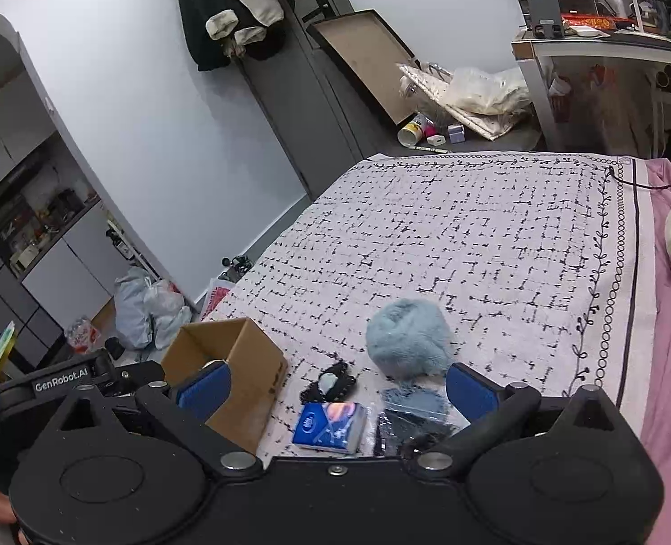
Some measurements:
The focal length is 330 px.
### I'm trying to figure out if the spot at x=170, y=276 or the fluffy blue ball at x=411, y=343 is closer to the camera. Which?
The fluffy blue ball at x=411, y=343.

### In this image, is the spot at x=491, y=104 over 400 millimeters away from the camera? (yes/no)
yes

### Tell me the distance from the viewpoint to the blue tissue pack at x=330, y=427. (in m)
It's 0.306 meters away.

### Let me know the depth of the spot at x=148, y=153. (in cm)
About 125.1 centimeters from the camera.

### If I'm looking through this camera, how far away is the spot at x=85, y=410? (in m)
It's roughly 0.069 meters from the lens.

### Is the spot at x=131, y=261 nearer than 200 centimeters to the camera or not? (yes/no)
yes

